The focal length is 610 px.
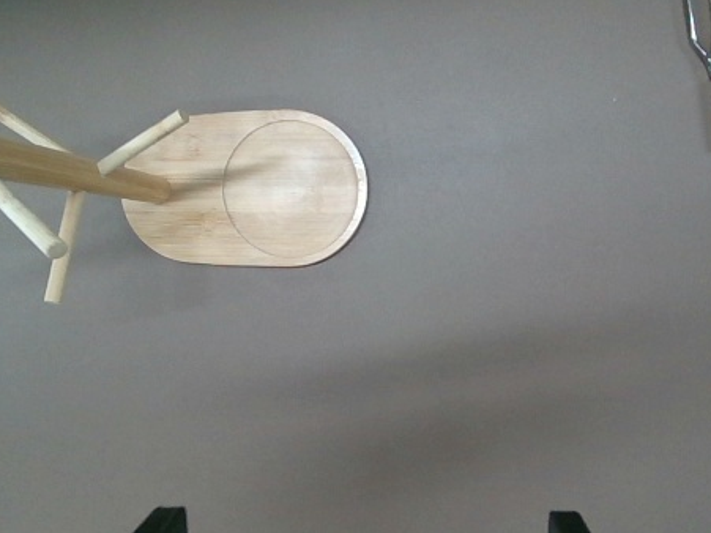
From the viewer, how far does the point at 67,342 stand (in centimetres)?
58.7

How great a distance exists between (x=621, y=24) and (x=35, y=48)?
1.702 ft

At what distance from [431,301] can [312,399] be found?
5.55 inches

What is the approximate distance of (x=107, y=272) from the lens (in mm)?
579

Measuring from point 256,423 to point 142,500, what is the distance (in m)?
0.134

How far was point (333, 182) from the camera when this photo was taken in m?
0.542

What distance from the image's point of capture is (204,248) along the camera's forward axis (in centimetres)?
56.1

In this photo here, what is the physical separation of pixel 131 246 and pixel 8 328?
0.466 feet

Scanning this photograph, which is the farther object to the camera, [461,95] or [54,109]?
[54,109]

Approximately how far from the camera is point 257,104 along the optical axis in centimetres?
55.5

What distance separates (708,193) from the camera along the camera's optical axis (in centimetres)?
51.2

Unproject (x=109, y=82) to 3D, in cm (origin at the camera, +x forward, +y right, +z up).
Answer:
(57.0, -21.8, 16.3)

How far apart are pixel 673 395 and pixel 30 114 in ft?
2.079

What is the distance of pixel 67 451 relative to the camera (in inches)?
23.28

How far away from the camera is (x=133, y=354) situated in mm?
580

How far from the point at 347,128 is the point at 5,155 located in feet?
0.919

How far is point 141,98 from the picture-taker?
567 millimetres

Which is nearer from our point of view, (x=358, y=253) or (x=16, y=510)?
(x=358, y=253)

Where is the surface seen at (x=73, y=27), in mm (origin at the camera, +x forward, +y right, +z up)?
(572, -249, 212)

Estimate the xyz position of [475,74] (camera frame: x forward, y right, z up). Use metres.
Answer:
(0.532, 0.105, 0.167)
